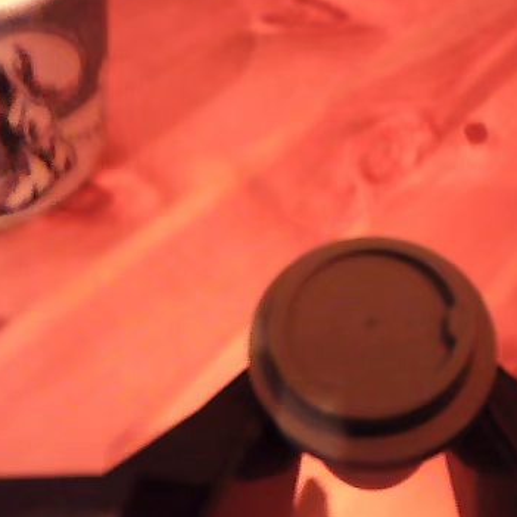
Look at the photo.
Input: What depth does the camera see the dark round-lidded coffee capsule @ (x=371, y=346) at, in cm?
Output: 8.7 centimeters
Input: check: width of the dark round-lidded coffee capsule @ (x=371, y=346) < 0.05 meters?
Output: Yep
